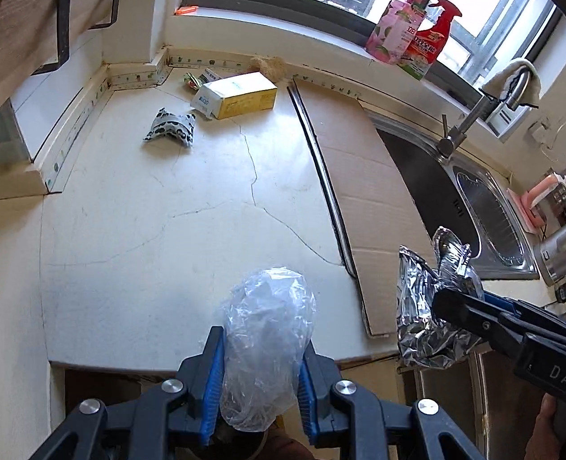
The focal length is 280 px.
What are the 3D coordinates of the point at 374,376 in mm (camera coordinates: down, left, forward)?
(594, -401, 1002)

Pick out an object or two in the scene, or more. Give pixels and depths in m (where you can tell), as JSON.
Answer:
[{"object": "counter", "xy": [166, 231], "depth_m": 0.251}, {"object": "crinkly clear plastic bag", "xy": [267, 342]}]

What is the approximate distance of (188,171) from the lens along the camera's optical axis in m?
0.303

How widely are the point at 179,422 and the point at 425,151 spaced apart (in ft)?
2.402

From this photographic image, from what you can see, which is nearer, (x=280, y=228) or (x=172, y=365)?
(x=172, y=365)

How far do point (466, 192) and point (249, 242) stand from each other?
615mm

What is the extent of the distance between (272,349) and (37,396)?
0.705 ft

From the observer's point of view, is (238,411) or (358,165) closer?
(238,411)

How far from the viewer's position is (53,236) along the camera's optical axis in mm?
204

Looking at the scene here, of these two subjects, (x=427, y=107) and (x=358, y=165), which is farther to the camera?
(x=427, y=107)

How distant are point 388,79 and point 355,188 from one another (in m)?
0.403

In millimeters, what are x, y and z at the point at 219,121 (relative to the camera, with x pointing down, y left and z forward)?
(-160, 88, 375)

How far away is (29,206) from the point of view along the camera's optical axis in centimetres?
20.9

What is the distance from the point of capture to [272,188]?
0.329 m

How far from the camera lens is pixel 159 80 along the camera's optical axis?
1.309 ft

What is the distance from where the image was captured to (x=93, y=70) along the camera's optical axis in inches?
12.08

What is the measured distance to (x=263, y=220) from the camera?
296 mm

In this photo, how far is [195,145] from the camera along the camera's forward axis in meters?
0.330
